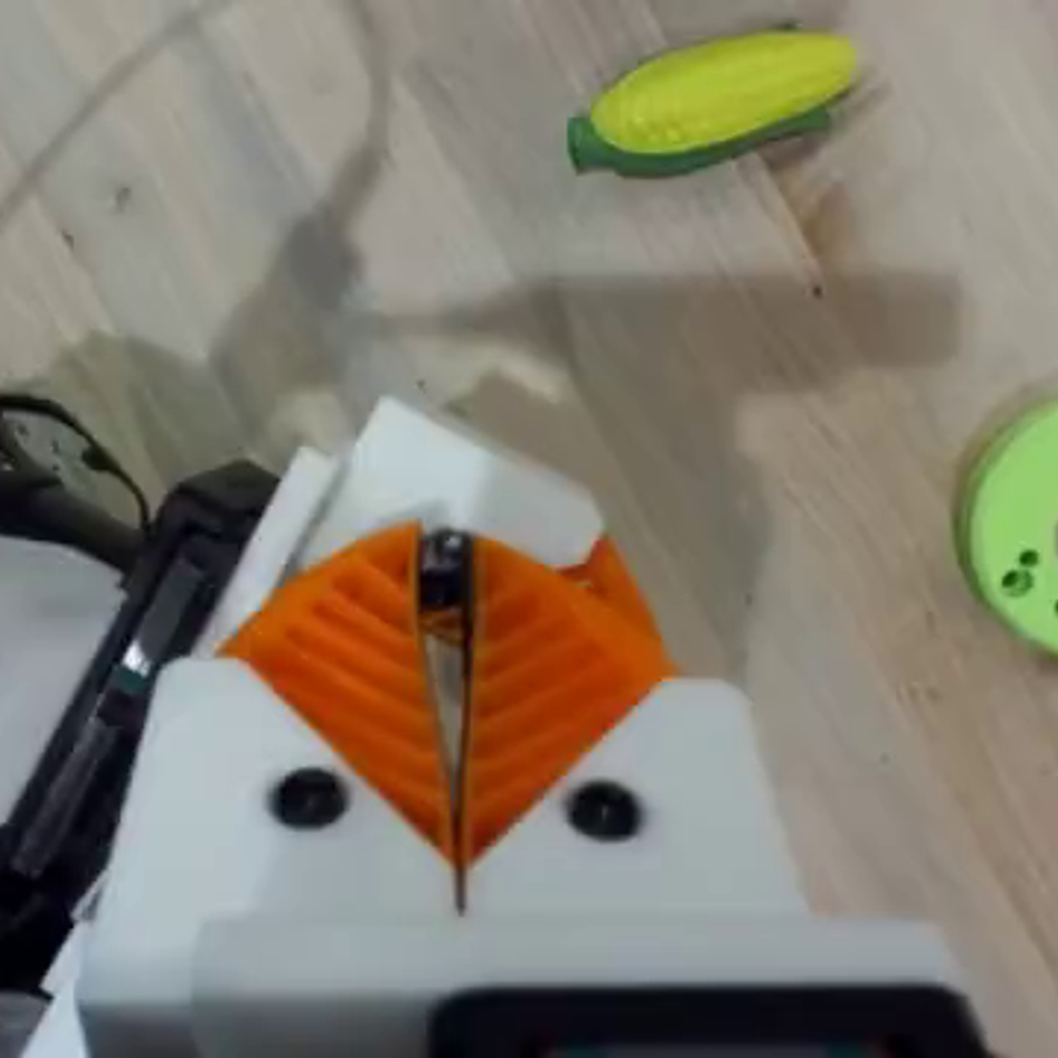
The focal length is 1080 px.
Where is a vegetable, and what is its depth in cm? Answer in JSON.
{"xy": [715, 95], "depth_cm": 33.8}
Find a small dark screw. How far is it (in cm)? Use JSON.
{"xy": [442, 568], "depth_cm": 17.4}
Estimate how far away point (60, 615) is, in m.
0.20
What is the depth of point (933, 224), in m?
0.36
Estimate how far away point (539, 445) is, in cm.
39.4
